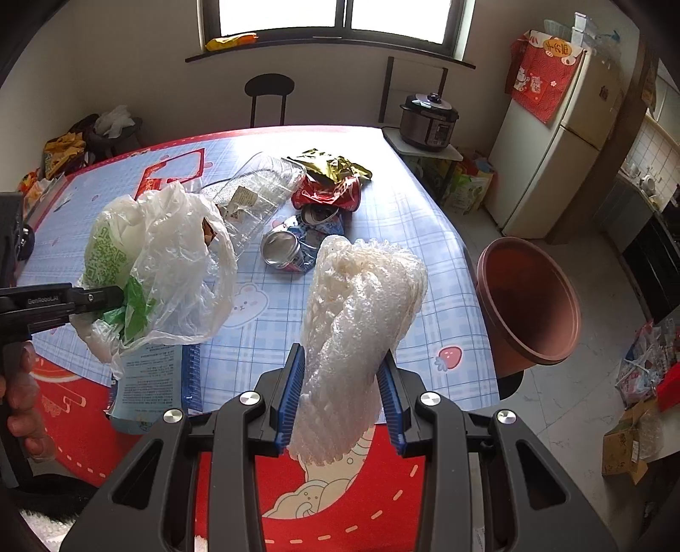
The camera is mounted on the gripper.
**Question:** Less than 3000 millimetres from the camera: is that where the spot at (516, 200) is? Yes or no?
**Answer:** Yes.

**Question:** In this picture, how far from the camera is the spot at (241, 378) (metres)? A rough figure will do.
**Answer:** 0.25 metres.

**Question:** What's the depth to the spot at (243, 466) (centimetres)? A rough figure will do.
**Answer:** 5 centimetres.

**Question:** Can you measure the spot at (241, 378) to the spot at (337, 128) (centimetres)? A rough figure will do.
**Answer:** 60 centimetres.

